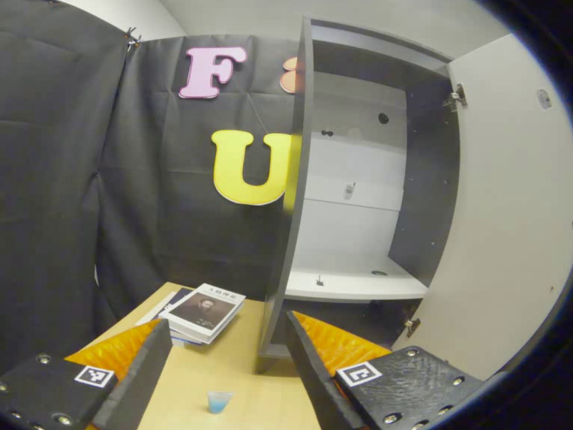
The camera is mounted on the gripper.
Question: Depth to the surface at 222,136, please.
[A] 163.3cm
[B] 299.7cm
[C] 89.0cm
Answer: [C]

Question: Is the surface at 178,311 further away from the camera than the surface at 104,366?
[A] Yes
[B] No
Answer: [A]

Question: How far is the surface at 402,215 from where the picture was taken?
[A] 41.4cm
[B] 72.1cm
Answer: [B]

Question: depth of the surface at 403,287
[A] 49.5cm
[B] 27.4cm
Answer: [A]

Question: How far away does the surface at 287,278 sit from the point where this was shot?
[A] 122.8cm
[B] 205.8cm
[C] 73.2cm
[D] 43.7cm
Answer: [D]

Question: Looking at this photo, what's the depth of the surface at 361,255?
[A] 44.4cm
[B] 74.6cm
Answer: [B]

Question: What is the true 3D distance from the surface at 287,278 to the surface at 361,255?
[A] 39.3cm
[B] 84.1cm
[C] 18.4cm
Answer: [A]

